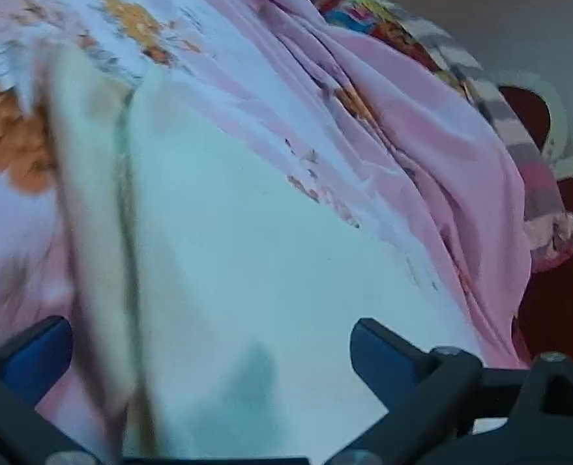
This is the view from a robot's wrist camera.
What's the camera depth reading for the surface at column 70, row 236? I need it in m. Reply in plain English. In this image, the depth of the surface at column 70, row 236 is roughly 0.138 meters.
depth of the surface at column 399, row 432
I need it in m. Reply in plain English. The distance from the camera to the surface at column 399, row 432 comes out to 0.072 meters.
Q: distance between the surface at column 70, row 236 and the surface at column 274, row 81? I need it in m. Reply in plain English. The surface at column 70, row 236 and the surface at column 274, row 81 sit about 0.435 meters from each other.
